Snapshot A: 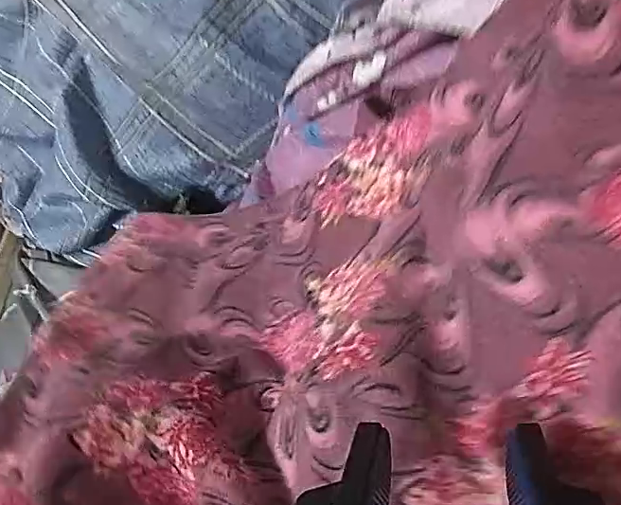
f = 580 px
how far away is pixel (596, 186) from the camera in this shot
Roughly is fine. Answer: 0.13m
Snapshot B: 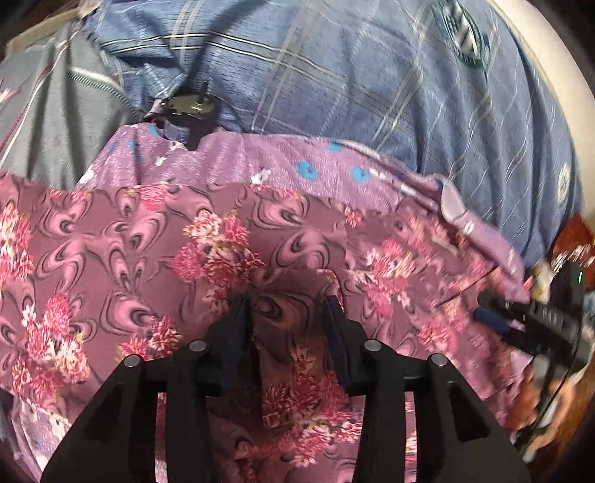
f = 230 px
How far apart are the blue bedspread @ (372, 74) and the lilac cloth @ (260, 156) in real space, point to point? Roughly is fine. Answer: 0.17m
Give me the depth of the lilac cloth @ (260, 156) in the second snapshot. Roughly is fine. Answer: 0.22m
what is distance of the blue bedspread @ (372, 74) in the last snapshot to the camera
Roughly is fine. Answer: 0.20m
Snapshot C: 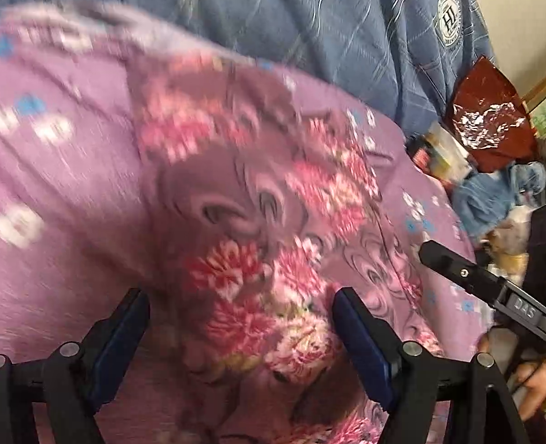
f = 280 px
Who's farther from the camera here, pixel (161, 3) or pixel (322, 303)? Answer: pixel (161, 3)
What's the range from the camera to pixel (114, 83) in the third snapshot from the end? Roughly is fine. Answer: 0.45m
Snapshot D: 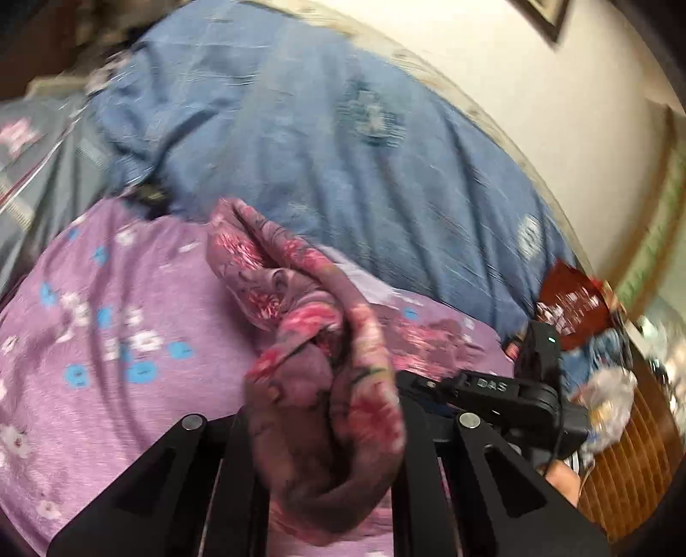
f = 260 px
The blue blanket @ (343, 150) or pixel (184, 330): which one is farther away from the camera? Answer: the blue blanket @ (343, 150)
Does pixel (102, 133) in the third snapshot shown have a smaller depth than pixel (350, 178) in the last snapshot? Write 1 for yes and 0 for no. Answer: 1
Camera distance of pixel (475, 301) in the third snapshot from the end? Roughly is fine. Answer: 0.23m
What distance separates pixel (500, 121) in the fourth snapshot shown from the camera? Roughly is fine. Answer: 0.65m
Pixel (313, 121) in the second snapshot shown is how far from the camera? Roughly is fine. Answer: 0.25m
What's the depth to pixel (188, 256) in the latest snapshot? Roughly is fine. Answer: 0.30m
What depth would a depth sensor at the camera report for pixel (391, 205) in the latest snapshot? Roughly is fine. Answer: 0.45m
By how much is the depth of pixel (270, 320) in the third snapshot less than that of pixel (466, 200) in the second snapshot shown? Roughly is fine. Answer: 0.21m
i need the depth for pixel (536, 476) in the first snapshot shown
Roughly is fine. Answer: 0.09m
